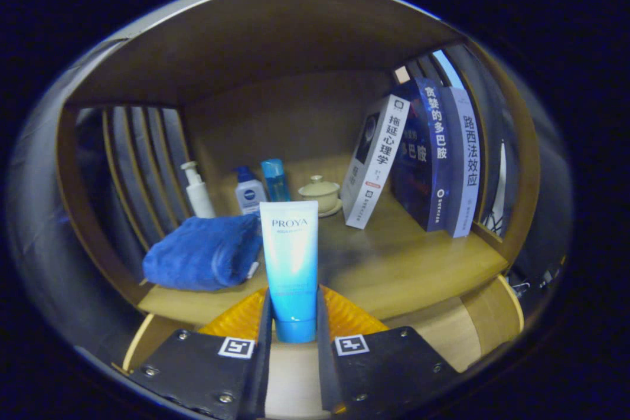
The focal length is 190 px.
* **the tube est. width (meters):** 0.03
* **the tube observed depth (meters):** 0.11
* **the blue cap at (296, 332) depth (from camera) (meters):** 0.11
